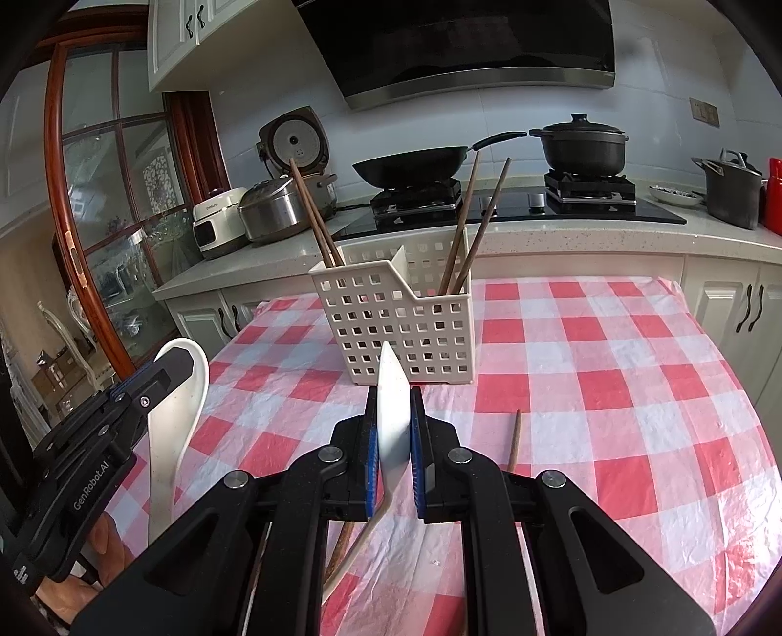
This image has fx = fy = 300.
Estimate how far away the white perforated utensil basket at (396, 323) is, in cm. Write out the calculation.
Physical span ≈ 14.4 cm
Edge pixels: (325, 313), (472, 304)
Span in pixels = √((472 − 325)² + (313 − 304)²) = 147 px
Depth = focal length × physical span ÷ span in pixels = 300 × 14.4 ÷ 147 = 29.4 cm
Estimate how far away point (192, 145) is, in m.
1.031
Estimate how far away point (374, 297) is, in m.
0.280
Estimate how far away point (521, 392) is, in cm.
28.5
